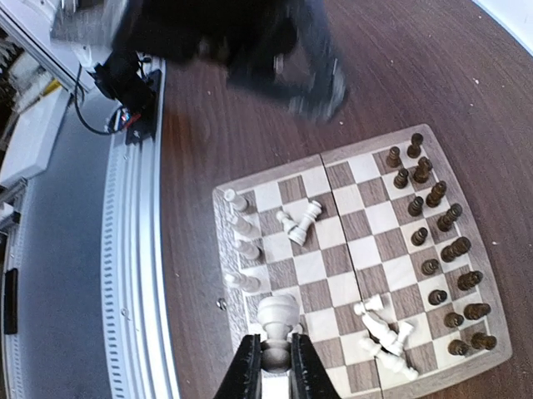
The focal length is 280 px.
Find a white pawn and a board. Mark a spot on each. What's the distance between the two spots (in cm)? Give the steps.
White pawn: at (245, 248), depth ≈ 29.7 cm
Board: at (358, 253), depth ≈ 27.3 cm
Gap across the image ≈ 11.6 cm
Depth gap = 29.7 − 27.3 = 2.4 cm
Straight-line distance = √(gap across the image² + depth gap²) = √(11.6² + 2.4²) = 11.8 cm
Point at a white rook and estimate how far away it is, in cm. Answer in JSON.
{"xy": [237, 201], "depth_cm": 31.6}
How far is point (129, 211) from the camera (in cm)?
41.6
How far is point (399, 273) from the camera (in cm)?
25.3
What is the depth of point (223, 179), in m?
0.39
